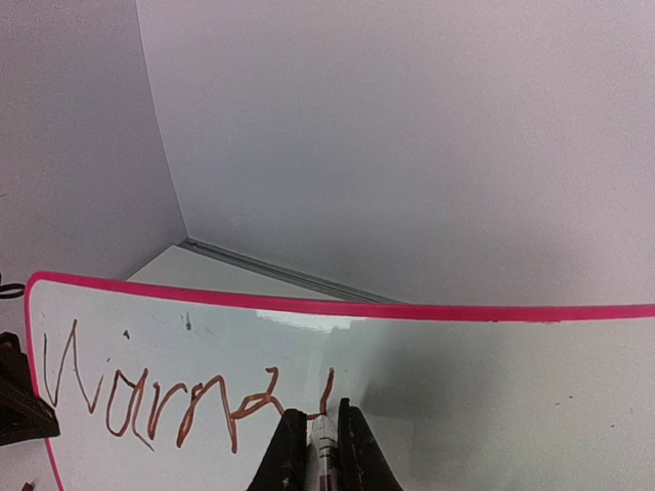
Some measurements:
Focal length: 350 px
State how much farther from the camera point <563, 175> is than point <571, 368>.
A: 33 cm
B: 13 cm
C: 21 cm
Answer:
C
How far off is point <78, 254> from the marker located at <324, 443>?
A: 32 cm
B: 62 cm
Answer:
B
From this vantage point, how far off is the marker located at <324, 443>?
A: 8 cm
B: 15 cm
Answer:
A
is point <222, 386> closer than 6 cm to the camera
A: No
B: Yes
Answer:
A
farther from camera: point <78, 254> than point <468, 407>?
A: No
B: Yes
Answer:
B
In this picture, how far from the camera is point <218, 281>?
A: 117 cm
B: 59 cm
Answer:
B
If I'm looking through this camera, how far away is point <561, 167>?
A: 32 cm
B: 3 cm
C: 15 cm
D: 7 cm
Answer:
A
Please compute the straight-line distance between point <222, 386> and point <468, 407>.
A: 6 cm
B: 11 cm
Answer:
B
